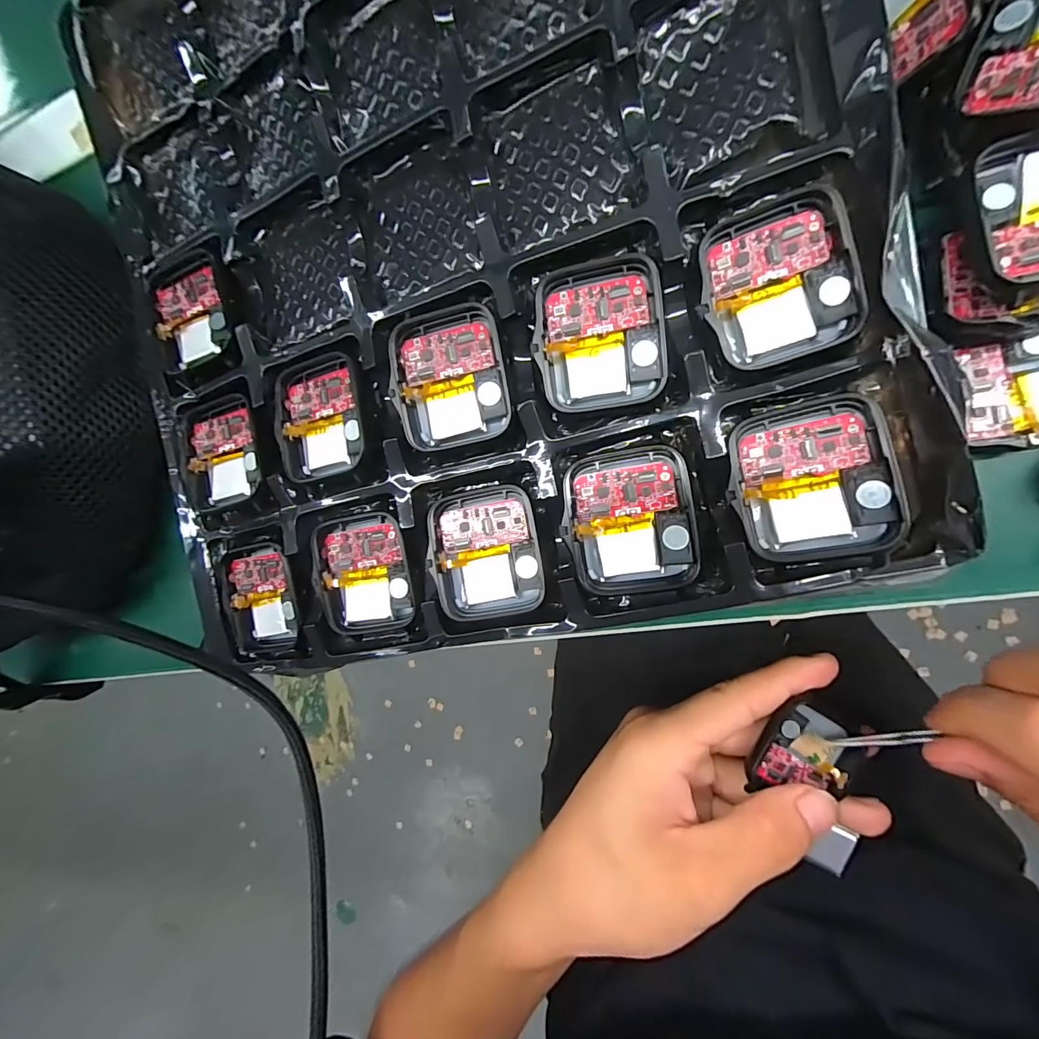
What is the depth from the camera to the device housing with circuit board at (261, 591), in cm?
17.3
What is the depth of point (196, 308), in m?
0.167
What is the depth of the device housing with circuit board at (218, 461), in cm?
17.0
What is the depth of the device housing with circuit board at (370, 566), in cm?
16.0
